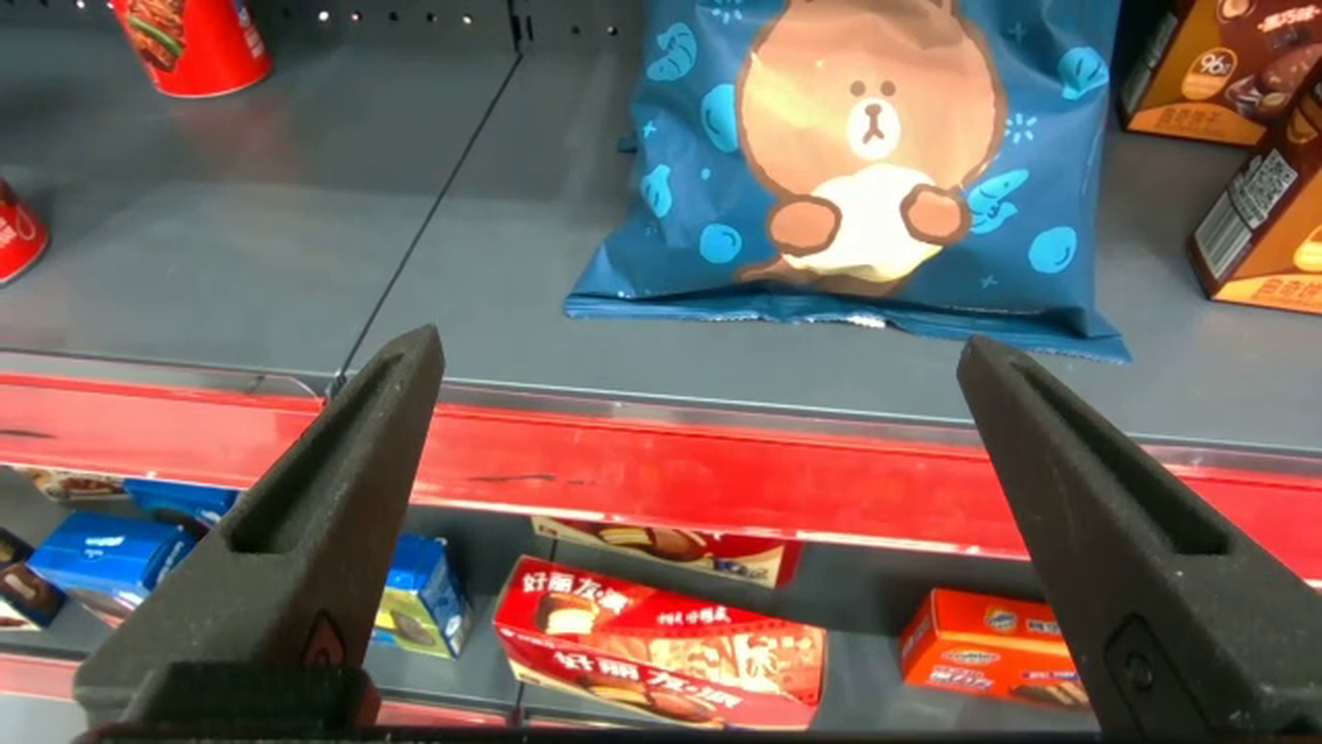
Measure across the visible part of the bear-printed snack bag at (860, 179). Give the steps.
Real size ≈ 14.6 cm
Opposite edges: (637, 179), (1097, 179)
Size in the image = 1097 − 637 = 460 px
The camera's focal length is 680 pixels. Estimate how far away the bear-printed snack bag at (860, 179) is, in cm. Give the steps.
Distance from the camera = focal length × real size ÷ size in the image = 680 × 14.6 ÷ 460 = 21.6 cm
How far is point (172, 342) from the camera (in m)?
0.25
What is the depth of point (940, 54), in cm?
19.8
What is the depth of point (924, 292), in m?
0.23
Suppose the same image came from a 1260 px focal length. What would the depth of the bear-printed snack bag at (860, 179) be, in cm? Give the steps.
Distance from the camera = focal length × real size ÷ size in the image = 1260 × 14.6 ÷ 460 = 40.0 cm
